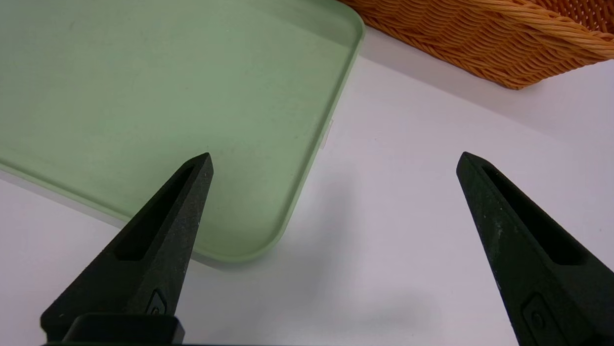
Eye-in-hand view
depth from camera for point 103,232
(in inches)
~7.6 in.
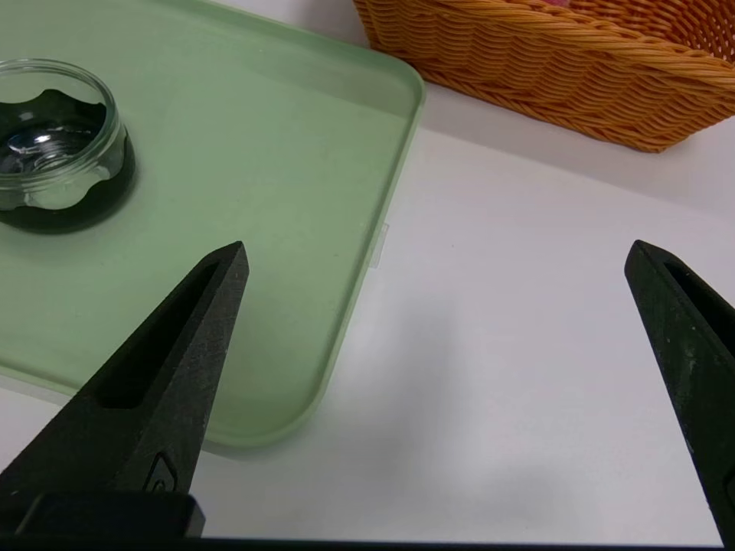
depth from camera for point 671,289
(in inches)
~3.7 in.
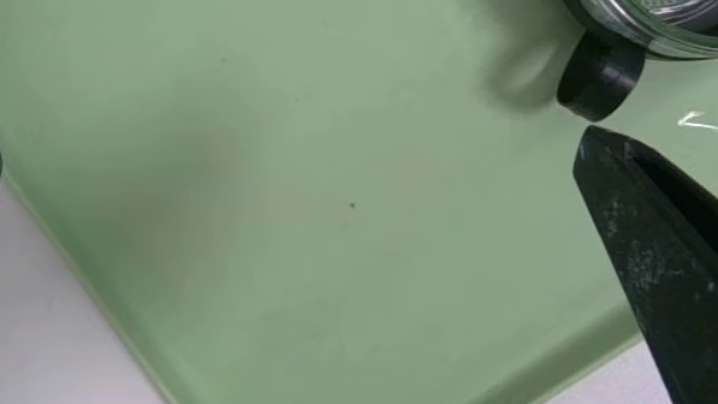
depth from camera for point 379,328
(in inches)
~10.6 in.
